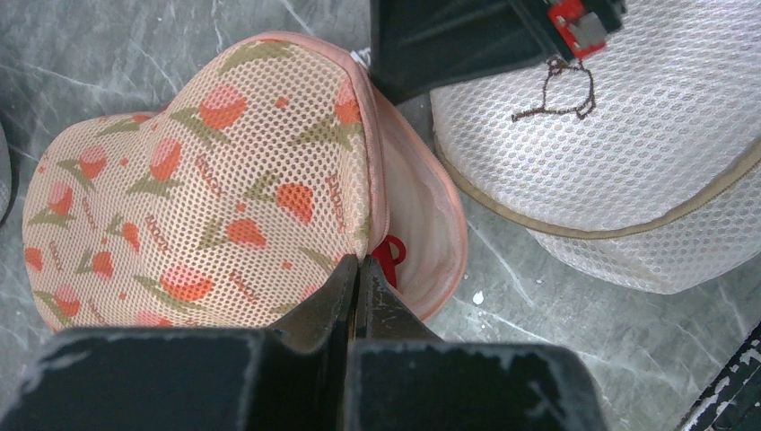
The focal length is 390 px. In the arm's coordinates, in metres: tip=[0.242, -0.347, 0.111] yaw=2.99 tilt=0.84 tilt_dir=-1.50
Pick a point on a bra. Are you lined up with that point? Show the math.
Bra: at (389, 252)
Spot straight below the gripper: (408, 233)
Gap right in the picture ≈ 0.005 m (measured in the arm's xy plane; from this camera angle, the point appears left of the landing spot)
Gap up in the picture ≈ 0.001 m
Picture right, in the arm's axes = (cos(yaw), sin(yaw)) = (cos(2.99), sin(2.99)) = (-0.989, 0.151)
Picture up, in the arm's axes = (-sin(yaw), cos(yaw)) = (-0.151, -0.989)
Move = gap right · picture right + gap up · picture up = 0.005 · (-0.989, 0.151) + 0.001 · (-0.151, -0.989) = (-0.005, 0.000) m
Target = tip + move = (0.242, -0.347) + (-0.005, 0.000) = (0.237, -0.347) m
Distance to move = √((-0.005)² + 0.000²) = 0.005 m
Lined up (within 0.02 m)? 0.005 < 0.02, so yes
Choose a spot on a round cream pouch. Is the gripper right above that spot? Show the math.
Round cream pouch: at (619, 153)
Spot straight below the gripper: (408, 233)
Gap right in the picture ≈ 0.104 m
Gap up in the picture ≈ 0.046 m
Picture right, in the arm's axes = (cos(yaw), sin(yaw)) = (cos(2.99), sin(2.99)) = (-0.989, 0.151)
Picture up, in the arm's axes = (-sin(yaw), cos(yaw)) = (-0.151, -0.989)
Move = gap right · picture right + gap up · picture up = 0.104 · (-0.989, 0.151) + 0.046 · (-0.151, -0.989) = (-0.110, -0.030) m
Target = tip + move = (0.242, -0.347) + (-0.110, -0.030) = (0.132, -0.377) m
Distance to move = √((-0.110)² + (-0.030)²) = 0.114 m
Lined up (within 0.02 m)? 0.114 ≥ 0.02, so no
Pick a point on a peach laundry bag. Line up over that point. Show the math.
Peach laundry bag: at (196, 189)
Spot straight below the gripper: (408, 233)
Gap right in the picture ≈ -0.089 m
Gap up in the picture ≈ 0.027 m
Picture right, in the arm's axes = (cos(yaw), sin(yaw)) = (cos(2.99), sin(2.99)) = (-0.989, 0.151)
Picture up, in the arm's axes = (-sin(yaw), cos(yaw)) = (-0.151, -0.989)
Move = gap right · picture right + gap up · picture up = -0.089 · (-0.989, 0.151) + 0.027 · (-0.151, -0.989) = (0.084, -0.040) m
Target = tip + move = (0.242, -0.347) + (0.084, -0.040) = (0.326, -0.387) m
Distance to move = √(0.084² + (-0.040)²) = 0.093 m
Already lined up (within 0.02 m)? 0.093 ≥ 0.02, so no
